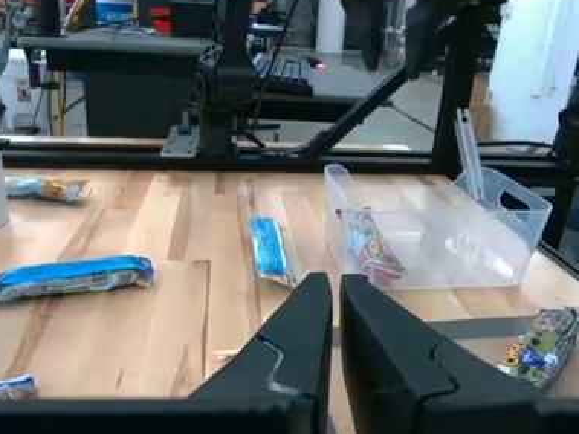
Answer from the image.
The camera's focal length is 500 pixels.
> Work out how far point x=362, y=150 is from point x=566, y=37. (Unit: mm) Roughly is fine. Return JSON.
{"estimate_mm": 3399}
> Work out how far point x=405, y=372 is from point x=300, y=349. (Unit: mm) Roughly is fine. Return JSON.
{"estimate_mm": 15}
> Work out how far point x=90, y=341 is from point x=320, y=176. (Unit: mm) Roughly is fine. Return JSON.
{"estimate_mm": 446}
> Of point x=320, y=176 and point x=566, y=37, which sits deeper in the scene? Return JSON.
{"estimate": "point x=566, y=37"}
